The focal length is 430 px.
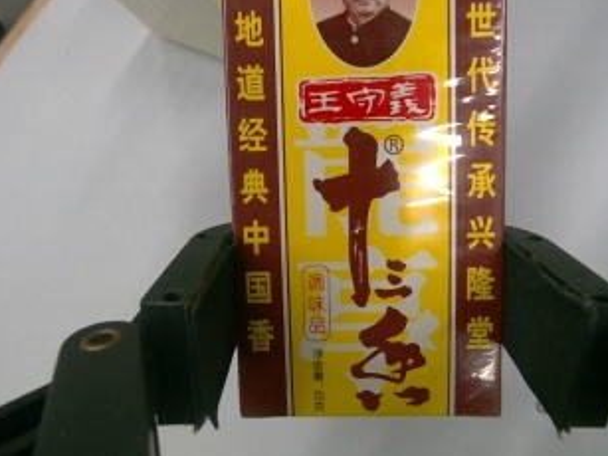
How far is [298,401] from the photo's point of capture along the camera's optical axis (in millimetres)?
87

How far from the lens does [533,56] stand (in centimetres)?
19.2

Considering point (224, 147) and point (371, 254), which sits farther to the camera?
point (224, 147)

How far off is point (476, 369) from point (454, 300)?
0.015 metres

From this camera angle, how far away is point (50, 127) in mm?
291

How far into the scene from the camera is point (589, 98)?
17.8cm

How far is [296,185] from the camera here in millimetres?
83

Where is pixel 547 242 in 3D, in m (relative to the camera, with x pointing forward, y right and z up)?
(0.082, 0.047, -0.003)

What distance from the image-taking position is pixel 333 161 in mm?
82

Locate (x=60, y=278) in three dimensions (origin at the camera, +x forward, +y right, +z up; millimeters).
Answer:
(245, -136, -28)

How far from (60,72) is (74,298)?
170 millimetres

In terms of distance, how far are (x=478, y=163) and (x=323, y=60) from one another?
0.035 metres

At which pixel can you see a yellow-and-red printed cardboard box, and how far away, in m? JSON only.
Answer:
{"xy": [365, 201], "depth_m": 0.082}

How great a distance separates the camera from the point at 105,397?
51 mm

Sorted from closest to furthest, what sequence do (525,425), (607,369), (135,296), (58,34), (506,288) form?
(607,369) < (506,288) < (525,425) < (135,296) < (58,34)

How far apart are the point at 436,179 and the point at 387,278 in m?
0.021

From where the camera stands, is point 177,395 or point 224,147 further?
point 224,147

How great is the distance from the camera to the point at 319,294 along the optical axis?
85mm
